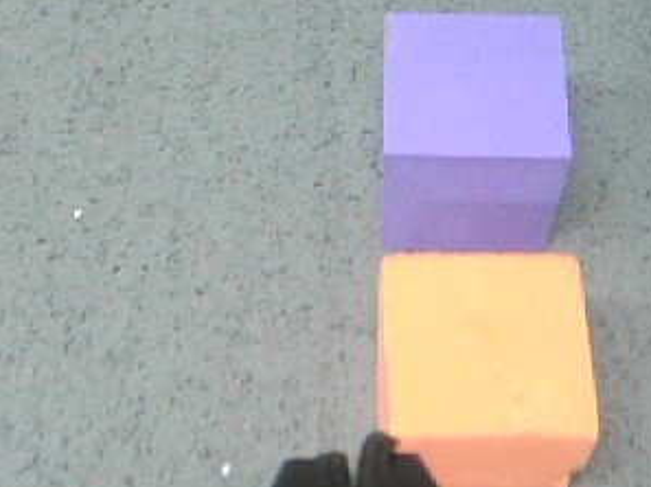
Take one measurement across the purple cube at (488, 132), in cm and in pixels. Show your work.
Real size ≈ 5.9 cm
Edge pixels: (384, 132), (568, 132)
Apparent size = 568 - 384 = 184 px
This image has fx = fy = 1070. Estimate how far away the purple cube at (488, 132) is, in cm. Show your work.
Depth = focal length × real size / apparent size = 1070 × 5.9 / 184 = 34.3 cm
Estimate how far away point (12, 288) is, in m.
0.390
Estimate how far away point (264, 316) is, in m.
0.383
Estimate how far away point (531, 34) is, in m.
0.367
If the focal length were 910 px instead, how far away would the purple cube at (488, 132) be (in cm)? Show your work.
Depth = focal length × real size / apparent size = 910 × 5.9 / 184 = 29.2 cm
